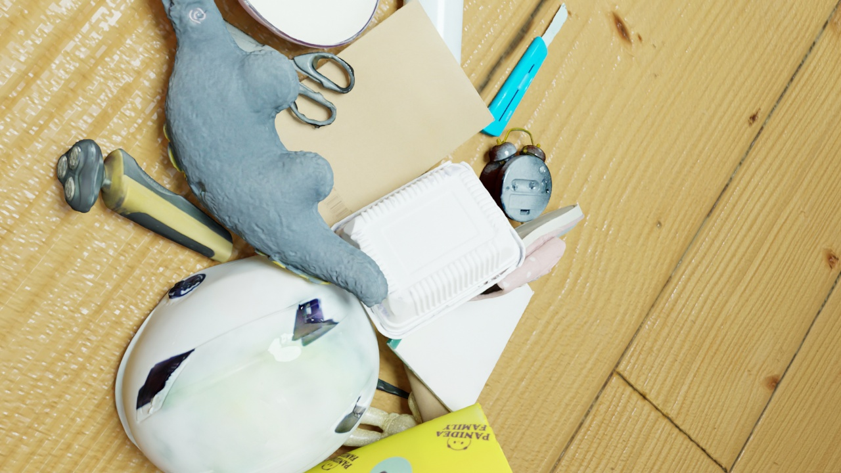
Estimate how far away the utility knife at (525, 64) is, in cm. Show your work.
Edge pixels: (562, 4), (486, 134)
Physical span parallel to the image plane ≈ 18.9 cm
Span in the image = √((562 - 486)² + (134 - 4)²) = 151 px
Focal length ≈ 600 px
Distance from the camera = focal length · physical span / span in the image = 600 · 18.9 / 151 = 75.1 cm
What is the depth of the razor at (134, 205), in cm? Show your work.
Edge pixels: (56, 171), (231, 235)
Physical span parallel to the image plane ≈ 16.9 cm
Span in the image = √((231 - 56)² + (235 - 171)²) = 186 px
Distance from the camera = focal length · physical span / span in the image = 600 · 16.9 / 186 = 54.5 cm
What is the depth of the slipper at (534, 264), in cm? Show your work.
Edge pixels: (472, 300), (580, 207)
Physical span parallel to the image plane ≈ 17.0 cm
Span in the image = √((580 - 472)² + (300 - 207)²) = 143 px
Distance from the camera = focal length · physical span / span in the image = 600 · 17.0 / 143 = 71.3 cm
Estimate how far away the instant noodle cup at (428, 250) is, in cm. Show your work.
Edge pixels: (365, 310), (513, 228)
Physical span parallel to the image plane ≈ 16.7 cm
Span in the image = √((513 - 365)² + (310 - 228)²) = 169 px
Distance from the camera = focal length · physical span / span in the image = 600 · 16.7 / 169 = 59.3 cm
